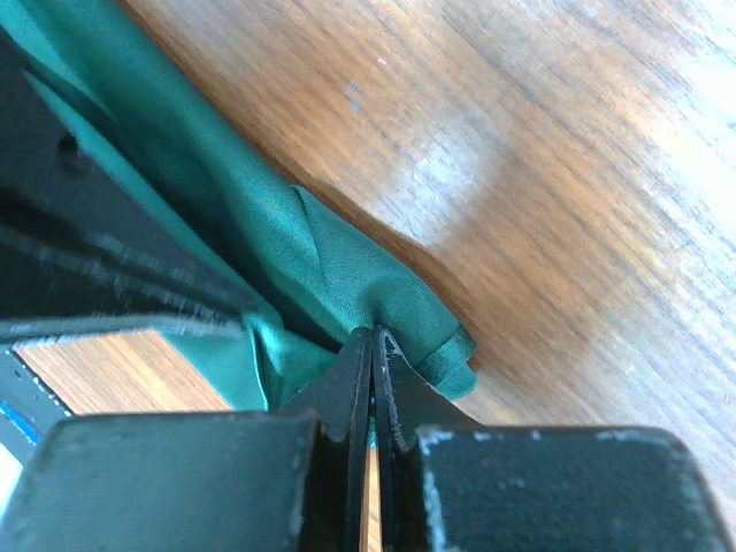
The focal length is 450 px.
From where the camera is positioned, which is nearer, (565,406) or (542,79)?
(542,79)

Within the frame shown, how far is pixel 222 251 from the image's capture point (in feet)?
0.562

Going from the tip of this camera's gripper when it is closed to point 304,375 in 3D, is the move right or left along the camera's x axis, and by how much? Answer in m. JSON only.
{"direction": "left", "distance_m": 0.026}

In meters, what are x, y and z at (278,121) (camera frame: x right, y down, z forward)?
(-0.031, -0.052, 0.144)

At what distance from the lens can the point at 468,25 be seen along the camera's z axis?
11.2 centimetres

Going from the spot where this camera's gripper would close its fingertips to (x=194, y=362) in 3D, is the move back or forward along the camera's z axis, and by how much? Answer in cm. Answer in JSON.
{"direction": "forward", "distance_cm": 4.7}

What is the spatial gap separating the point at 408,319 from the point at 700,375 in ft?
0.273

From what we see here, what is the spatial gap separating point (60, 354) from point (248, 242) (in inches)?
7.36

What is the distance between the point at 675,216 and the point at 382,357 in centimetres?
8.0

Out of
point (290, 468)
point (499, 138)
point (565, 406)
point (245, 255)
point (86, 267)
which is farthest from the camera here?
point (245, 255)

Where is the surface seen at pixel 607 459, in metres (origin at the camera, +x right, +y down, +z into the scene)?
(0.016, 0.013, 0.032)

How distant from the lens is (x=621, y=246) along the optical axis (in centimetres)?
11.8

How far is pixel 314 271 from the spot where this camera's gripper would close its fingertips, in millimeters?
30

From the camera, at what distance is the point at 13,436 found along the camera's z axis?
331mm

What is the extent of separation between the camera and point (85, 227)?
0.094 metres

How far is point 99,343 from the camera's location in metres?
0.243

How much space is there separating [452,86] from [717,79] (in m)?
0.059

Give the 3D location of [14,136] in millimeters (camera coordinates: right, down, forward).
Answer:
(-62, -25, 76)

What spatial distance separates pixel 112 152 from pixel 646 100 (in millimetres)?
176

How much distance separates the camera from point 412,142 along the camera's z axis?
130 millimetres

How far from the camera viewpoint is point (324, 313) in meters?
0.161

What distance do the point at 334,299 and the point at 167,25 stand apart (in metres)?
0.106

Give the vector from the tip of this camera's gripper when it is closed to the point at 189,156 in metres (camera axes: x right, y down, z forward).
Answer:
(-0.066, -0.063, 0.011)

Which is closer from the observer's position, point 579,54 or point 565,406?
point 579,54

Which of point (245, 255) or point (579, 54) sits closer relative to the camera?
point (579, 54)

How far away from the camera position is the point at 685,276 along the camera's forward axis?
4.51 inches

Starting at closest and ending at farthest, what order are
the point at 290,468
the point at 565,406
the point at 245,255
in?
the point at 290,468
the point at 565,406
the point at 245,255
